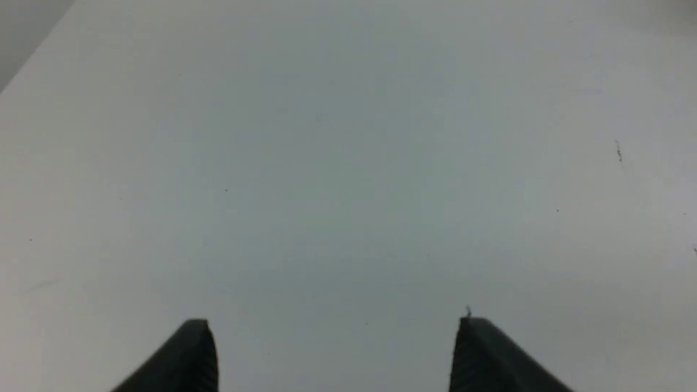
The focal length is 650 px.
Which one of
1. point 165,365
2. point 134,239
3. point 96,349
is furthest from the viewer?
point 134,239

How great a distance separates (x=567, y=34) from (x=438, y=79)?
0.311 feet

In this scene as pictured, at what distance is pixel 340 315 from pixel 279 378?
3.9 centimetres

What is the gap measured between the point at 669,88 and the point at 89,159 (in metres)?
0.341

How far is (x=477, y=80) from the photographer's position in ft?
1.334

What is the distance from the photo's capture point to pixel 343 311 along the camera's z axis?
289 millimetres

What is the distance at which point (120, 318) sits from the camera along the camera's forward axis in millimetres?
297

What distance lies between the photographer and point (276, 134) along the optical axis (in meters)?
0.388

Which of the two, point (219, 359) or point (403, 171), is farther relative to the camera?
point (403, 171)

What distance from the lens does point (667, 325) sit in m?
0.271

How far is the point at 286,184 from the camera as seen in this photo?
355mm

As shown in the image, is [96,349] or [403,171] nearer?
[96,349]

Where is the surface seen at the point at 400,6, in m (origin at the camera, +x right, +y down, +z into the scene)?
(0.038, -0.140, 0.484)

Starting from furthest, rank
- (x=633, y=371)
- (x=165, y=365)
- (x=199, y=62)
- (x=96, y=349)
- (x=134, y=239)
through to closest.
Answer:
(x=199, y=62) → (x=134, y=239) → (x=96, y=349) → (x=633, y=371) → (x=165, y=365)

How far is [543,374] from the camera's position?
0.096 metres

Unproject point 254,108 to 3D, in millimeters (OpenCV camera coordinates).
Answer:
(-60, -56, 410)

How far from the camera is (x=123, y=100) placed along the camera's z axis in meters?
0.431

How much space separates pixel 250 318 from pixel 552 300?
0.132 m

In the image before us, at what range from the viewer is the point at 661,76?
39.3 centimetres

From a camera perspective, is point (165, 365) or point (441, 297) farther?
point (441, 297)

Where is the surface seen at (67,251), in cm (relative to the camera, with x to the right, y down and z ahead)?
(-14.6, 2.9, 33.2)

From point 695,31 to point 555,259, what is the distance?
0.719 feet

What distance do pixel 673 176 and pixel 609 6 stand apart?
17.2 centimetres
